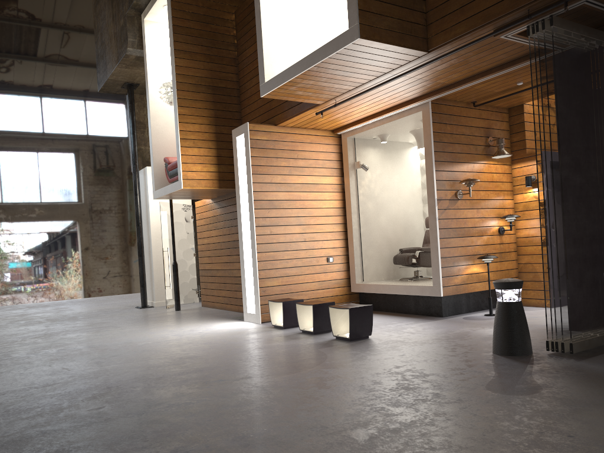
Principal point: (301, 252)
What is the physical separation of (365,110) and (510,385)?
493 cm

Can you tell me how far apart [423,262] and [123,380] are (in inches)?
207

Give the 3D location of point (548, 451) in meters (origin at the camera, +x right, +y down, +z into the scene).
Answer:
(1.23, 0.99, 2.61)

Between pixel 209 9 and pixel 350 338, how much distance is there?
633 cm

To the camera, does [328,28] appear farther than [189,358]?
Yes

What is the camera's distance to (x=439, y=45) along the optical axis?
210 inches

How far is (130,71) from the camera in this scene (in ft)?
36.1

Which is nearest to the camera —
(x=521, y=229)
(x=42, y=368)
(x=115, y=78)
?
(x=42, y=368)

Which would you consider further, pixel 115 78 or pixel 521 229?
pixel 115 78

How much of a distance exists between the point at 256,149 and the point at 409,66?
9.59ft

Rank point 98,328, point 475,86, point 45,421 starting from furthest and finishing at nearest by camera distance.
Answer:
1. point 98,328
2. point 475,86
3. point 45,421

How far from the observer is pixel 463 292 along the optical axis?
292 inches

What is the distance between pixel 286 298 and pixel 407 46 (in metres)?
3.87

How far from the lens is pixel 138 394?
13.8 ft

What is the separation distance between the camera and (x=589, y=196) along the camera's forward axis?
479 centimetres

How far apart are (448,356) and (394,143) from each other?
5.30 m

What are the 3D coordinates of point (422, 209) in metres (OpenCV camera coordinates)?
(2.23, -0.79, 9.64)

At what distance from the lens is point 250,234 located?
8089 mm

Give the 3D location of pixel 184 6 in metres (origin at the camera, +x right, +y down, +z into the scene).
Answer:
(-1.96, -4.11, 8.72)

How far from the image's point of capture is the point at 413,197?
952cm

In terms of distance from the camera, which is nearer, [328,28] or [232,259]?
[328,28]

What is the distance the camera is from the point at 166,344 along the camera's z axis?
260 inches

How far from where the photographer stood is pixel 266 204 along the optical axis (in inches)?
319
